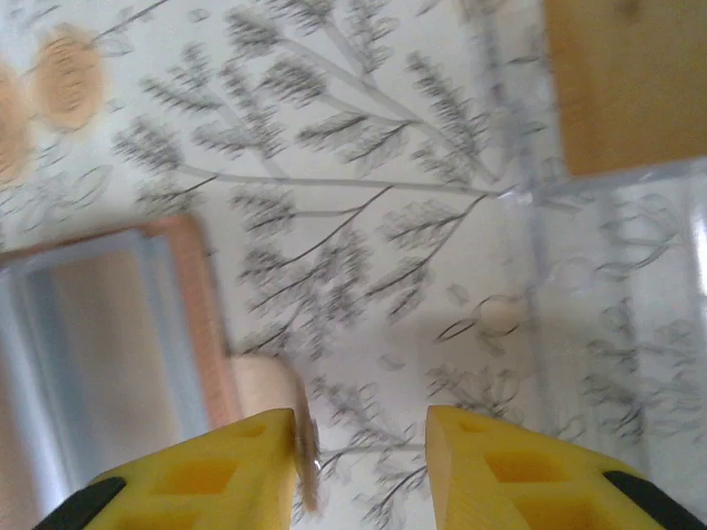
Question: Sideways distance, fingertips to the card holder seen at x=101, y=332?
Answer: I'd say 8.0 cm to the left.

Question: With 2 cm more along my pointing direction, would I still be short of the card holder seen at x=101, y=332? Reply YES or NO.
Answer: YES

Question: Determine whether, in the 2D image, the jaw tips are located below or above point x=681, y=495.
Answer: The jaw tips appear above point x=681, y=495 in the 2D image.

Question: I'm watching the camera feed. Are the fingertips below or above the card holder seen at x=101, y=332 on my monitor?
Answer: In the picture, the fingertips are below the card holder seen at x=101, y=332.

